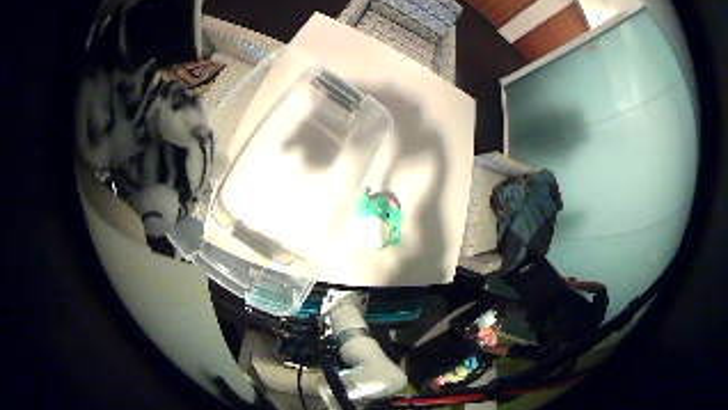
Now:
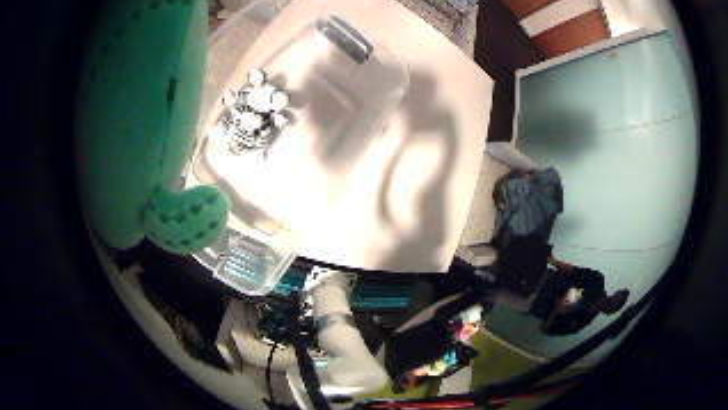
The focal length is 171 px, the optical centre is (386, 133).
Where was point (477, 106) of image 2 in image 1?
[462, 126]
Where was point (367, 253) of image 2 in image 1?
[373, 272]
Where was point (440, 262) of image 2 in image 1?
[442, 274]
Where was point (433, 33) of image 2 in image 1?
[414, 65]
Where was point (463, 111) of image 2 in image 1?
[449, 132]
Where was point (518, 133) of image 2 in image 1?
[509, 140]
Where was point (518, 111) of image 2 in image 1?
[506, 117]
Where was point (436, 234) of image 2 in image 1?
[436, 249]
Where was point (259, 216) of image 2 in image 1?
[277, 249]
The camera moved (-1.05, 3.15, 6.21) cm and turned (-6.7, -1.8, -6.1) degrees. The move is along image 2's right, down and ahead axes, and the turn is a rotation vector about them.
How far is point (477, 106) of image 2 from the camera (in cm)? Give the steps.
Same point in image 1: (462, 126)
Lens distortion: small
Without the rotation = (462, 126) rotated by (6.7, 1.8, 6.1) degrees = (471, 114)
Shift in y = 114 - 106 = 8 px, too small to triangulate
Estimated depth: about 61.7 cm
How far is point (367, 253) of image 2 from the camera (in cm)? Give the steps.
Same point in image 1: (373, 272)
Lens distortion: too large to triangulate
Estimated depth: about 39.1 cm
